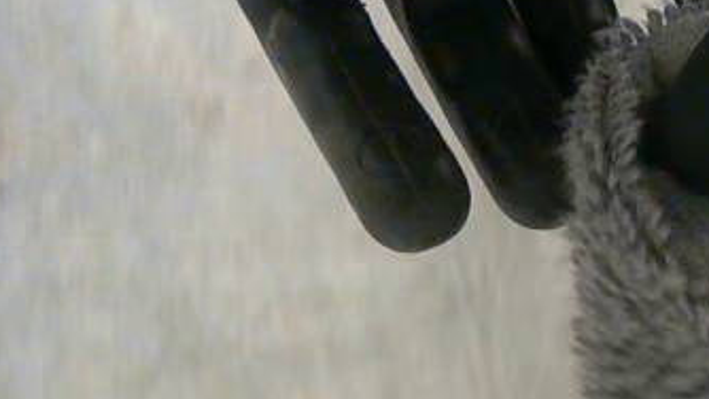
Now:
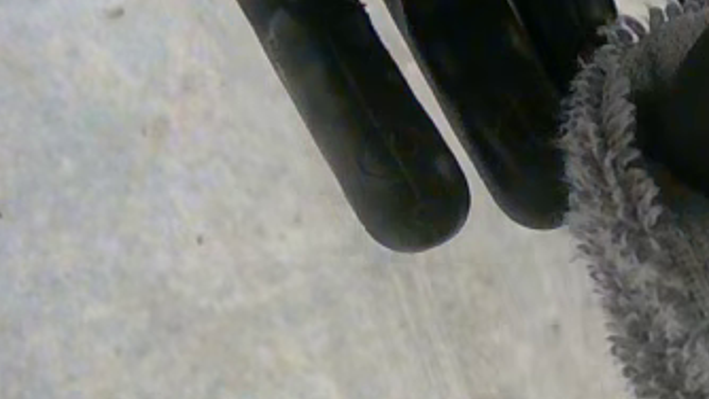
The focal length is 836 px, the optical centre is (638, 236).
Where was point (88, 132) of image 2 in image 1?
[126, 109]
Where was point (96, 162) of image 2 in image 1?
[130, 145]
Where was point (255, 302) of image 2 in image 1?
[295, 337]
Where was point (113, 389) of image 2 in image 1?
out of view
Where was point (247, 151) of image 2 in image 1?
[310, 152]
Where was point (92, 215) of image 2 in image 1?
[113, 208]
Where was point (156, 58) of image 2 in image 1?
[219, 32]
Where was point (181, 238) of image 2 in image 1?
[217, 247]
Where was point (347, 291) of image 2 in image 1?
[408, 336]
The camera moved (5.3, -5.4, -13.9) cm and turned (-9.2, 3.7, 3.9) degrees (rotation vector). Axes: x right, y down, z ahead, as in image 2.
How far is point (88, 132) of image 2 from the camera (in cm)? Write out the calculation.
Match in image 1: (126, 109)
Lens distortion: too large to triangulate
Depth by eye: about 58.1 cm
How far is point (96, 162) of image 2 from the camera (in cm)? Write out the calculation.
Match in image 1: (130, 145)
Lens distortion: small
Corrected for the turn = (130, 145) rotated by (9.2, -3.7, -3.9) degrees = (27, 38)
Shift in y = 38 - 162 = -124 px
Pixels from centre = 38 - 236 = -198 px
Depth = (focal length * move down - pixels from centre * move ahead) / shift = (836 * (-5.4) - (-198) * (-13.9)) / (-124) = (-4514.4 - 2752.2) / (-124) = -7266.6 / (-124) = 58.6 cm
